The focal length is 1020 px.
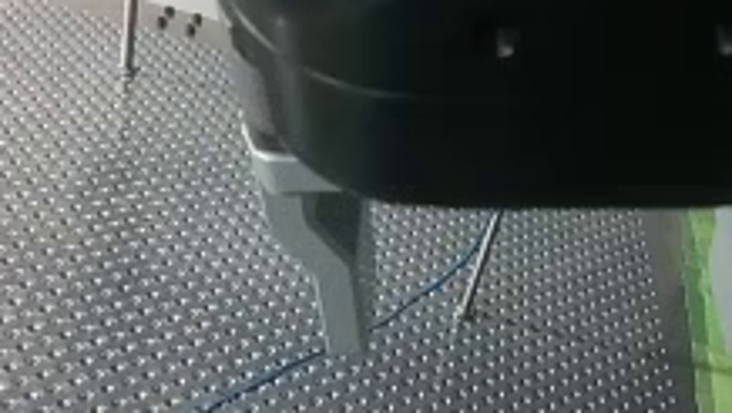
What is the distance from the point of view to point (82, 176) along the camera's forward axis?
84.9 cm

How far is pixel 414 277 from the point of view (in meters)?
0.834

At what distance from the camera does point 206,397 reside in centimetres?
67.3

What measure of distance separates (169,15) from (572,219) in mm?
482

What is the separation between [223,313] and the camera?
0.746m

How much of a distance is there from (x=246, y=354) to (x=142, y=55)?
427 mm

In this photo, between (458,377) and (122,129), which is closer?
(458,377)

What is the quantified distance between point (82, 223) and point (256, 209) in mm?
139

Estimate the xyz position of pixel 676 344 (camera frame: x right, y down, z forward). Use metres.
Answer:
(0.261, 0.115, 0.833)

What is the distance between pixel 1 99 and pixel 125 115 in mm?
100

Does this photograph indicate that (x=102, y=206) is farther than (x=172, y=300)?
Yes

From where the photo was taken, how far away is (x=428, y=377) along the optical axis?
735 mm

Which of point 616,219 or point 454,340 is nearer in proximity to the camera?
point 454,340

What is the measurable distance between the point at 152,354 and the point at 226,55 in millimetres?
457

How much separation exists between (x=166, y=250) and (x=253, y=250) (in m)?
0.067

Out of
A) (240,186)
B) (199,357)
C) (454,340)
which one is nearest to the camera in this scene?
(199,357)

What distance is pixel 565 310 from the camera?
83.9cm

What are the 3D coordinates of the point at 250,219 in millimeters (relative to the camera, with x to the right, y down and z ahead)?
(-94, 12, 849)

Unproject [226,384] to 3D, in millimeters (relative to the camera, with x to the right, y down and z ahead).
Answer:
(-93, 119, 689)

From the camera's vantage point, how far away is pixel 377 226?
0.882m

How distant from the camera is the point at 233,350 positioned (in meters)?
0.717

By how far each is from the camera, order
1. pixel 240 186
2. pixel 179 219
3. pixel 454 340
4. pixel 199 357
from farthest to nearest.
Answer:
pixel 240 186, pixel 179 219, pixel 454 340, pixel 199 357

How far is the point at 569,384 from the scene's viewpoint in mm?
760
